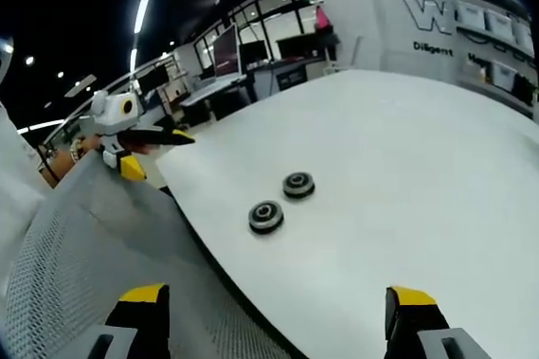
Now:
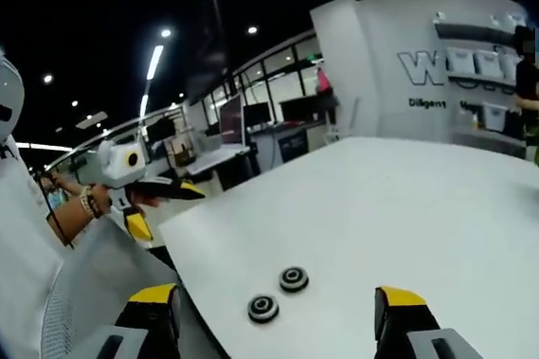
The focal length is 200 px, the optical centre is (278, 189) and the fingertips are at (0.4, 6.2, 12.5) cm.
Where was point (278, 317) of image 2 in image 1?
[281, 226]
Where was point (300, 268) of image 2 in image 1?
[306, 173]
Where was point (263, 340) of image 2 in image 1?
[266, 253]
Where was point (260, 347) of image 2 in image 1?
[262, 262]
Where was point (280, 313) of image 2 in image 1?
[284, 221]
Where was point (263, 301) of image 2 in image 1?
[266, 208]
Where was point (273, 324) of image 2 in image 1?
[276, 234]
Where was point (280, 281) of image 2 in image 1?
[284, 187]
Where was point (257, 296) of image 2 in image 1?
[259, 203]
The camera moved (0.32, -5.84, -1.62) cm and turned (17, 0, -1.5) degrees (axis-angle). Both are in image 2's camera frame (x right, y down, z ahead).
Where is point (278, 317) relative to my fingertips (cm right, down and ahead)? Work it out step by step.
Match in image 1: (281, 226)
Lens distortion: too large to triangulate
Depth by eye ≈ 23.2 cm
Right of the camera ≈ 0.0 cm
Down from the camera ≈ 17.4 cm
From the fingertips = (right, down, depth) - fingertips = (0.0, 17.4, 23.2) - (0.4, 6.2, 12.5) = (-0.4, 11.2, 10.7) cm
Between the fingers? no
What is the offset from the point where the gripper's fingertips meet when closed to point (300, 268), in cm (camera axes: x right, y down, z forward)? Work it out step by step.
Match in image 1: (306, 173)
Lens distortion: too large to triangulate
Depth by eye ≈ 28.8 cm
Right of the camera ≈ 3.4 cm
Down from the camera ≈ 12.0 cm
From the fingertips = (right, down, depth) - fingertips = (3.4, 12.0, 28.8) - (0.4, 6.2, 12.5) = (3.0, 5.8, 16.3) cm
Between the fingers? no
